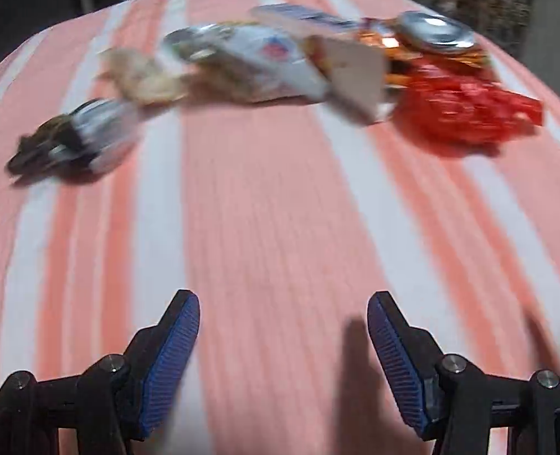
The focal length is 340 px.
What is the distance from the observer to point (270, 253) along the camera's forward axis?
0.16 m

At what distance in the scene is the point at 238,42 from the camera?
0.593 feet

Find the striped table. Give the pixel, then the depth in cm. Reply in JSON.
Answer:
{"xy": [265, 243], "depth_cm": 16.0}

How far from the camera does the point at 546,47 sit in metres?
0.57

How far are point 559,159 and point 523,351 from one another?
0.536ft

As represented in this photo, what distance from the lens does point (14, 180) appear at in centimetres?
18.3

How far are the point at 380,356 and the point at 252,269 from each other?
70 millimetres

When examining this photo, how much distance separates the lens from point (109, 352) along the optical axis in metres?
0.13

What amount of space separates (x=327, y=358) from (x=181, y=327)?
0.196 ft

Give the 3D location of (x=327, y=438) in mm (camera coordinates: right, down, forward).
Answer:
(18, 82, 112)

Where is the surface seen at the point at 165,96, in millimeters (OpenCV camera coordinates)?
(-77, -88, 207)

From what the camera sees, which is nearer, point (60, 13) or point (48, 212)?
point (48, 212)

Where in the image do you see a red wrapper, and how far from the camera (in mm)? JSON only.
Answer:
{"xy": [464, 110], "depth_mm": 175}

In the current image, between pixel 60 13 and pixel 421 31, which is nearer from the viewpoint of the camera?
pixel 421 31

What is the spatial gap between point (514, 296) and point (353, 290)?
8.8cm

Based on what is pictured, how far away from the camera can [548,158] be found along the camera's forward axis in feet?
0.63

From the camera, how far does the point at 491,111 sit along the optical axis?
0.574ft

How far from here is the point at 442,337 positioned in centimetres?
13.3

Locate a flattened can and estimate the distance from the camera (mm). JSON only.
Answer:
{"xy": [437, 30], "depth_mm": 182}

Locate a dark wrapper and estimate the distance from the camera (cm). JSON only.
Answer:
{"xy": [77, 143], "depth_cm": 16.1}

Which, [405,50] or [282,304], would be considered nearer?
[282,304]
